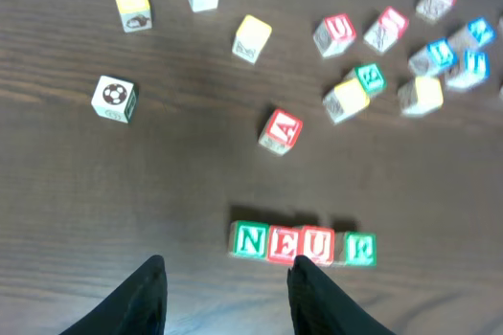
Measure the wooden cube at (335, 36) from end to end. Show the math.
True size ≈ 4.4 cm
Opposite edges: (326, 18), (343, 52)
Apparent size = √((343 - 326)² + (52 - 18)²) = 38 px
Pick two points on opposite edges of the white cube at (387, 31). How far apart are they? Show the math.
True size ≈ 3.1 cm
Opposite edges: (376, 22), (397, 40)
Apparent size = √((397 - 376)² + (40 - 22)²) = 28 px
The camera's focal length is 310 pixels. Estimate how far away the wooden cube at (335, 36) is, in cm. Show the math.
Distance from the camera = focal length · true size / apparent size = 310 · 4.4 / 38 = 35.9 cm
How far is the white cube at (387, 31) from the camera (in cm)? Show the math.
Distance from the camera = focal length · true size / apparent size = 310 · 3.1 / 28 = 34.3 cm
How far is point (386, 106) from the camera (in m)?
0.355
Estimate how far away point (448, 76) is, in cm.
36.9
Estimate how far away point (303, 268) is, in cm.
8.1
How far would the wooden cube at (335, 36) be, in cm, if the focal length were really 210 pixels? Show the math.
Distance from the camera = focal length · true size / apparent size = 210 · 4.4 / 38 = 24.3 cm
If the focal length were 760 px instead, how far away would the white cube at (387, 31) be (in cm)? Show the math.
Distance from the camera = focal length · true size / apparent size = 760 · 3.1 / 28 = 84.1 cm
